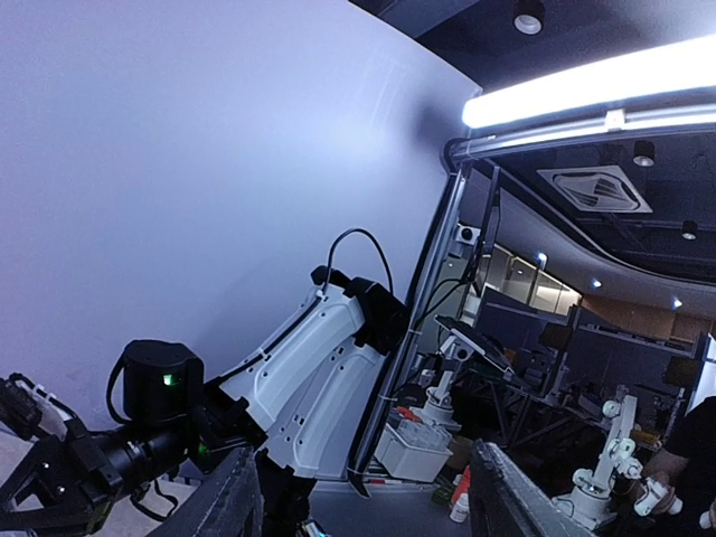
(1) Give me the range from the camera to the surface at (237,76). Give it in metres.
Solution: ~0.592 metres
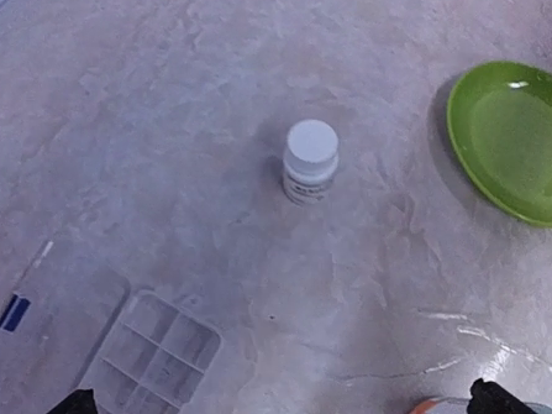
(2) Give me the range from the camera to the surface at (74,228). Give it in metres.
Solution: ~0.291 metres
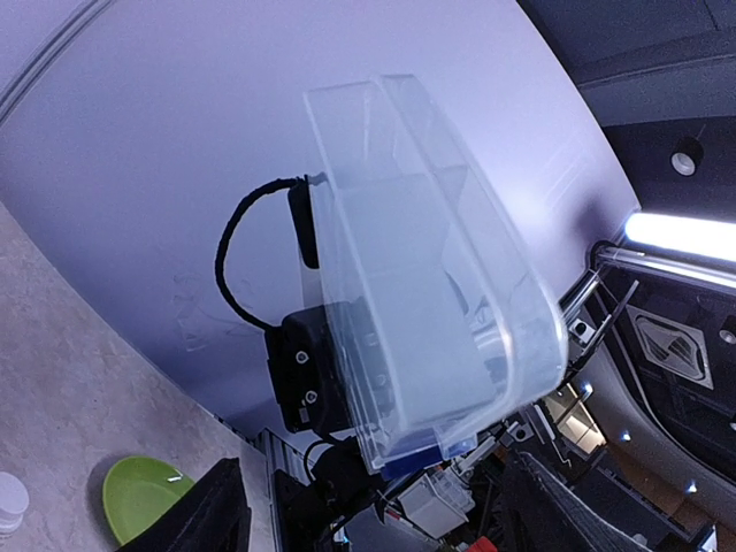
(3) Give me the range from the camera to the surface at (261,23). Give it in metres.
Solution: ~0.551 metres
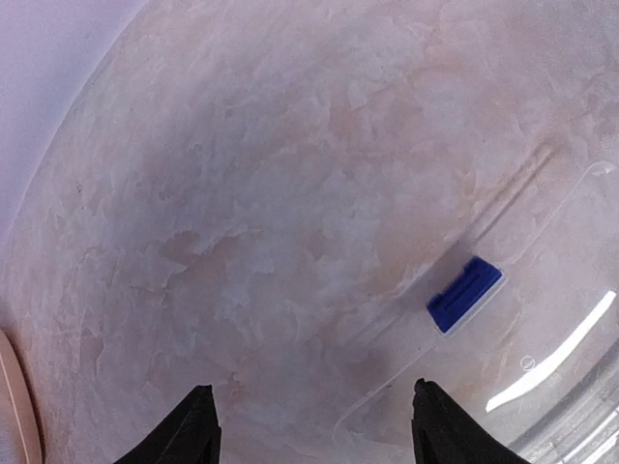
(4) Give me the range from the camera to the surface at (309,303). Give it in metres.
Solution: ~0.130 metres
